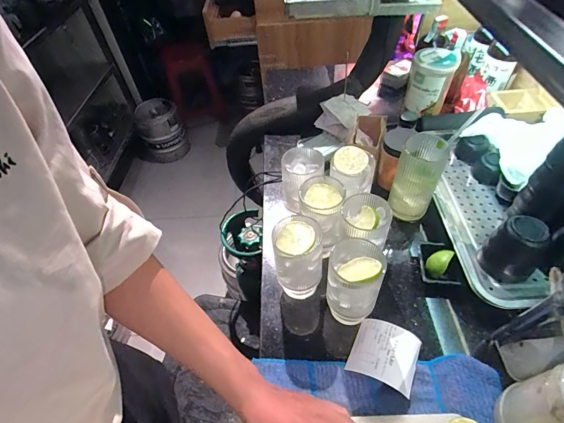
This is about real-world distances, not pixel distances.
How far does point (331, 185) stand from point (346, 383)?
267 mm

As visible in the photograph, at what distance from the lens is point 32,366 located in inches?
8.95

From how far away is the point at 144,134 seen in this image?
168.1 cm

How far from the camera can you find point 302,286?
46.8 cm

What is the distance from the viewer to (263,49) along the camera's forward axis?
1.332 m

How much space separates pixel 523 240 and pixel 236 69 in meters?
1.721

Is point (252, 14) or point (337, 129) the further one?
point (252, 14)

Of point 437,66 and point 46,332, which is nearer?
point 46,332

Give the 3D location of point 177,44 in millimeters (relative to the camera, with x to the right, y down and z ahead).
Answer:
(-585, -934, 1857)

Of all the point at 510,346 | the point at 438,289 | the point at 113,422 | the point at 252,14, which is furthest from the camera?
the point at 252,14

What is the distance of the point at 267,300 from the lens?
0.511 metres

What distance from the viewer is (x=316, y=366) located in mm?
445

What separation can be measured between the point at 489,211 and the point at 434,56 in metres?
0.326

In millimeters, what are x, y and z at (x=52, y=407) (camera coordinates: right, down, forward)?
(-171, 146, 246)

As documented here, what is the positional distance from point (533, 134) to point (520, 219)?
244mm

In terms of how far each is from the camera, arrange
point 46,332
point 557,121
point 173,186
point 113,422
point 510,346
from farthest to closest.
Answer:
1. point 173,186
2. point 557,121
3. point 510,346
4. point 113,422
5. point 46,332

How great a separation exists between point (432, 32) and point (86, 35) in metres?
1.399

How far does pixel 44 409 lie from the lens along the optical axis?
9.48 inches

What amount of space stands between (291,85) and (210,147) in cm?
114.3

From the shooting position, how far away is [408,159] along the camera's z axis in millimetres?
534

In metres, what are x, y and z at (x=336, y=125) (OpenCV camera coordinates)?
(0.115, -0.183, 0.702)

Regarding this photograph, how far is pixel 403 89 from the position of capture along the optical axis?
84.0 centimetres

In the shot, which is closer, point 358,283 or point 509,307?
point 358,283
